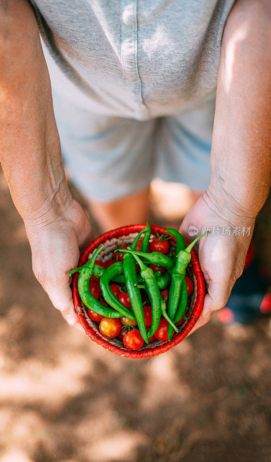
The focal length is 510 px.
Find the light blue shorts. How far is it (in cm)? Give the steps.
Location: (134, 148)
Edges: (63, 151), (210, 147)
Size in the image = √((210 - 63)² + (151 - 147)²) = 147 px
True size ≈ 34.1 cm
Depth = focal length · true size / size in the image = 510 · 34.1 / 147 = 118.3 cm
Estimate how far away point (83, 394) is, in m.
1.280
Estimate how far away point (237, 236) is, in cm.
89.4
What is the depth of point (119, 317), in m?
0.907
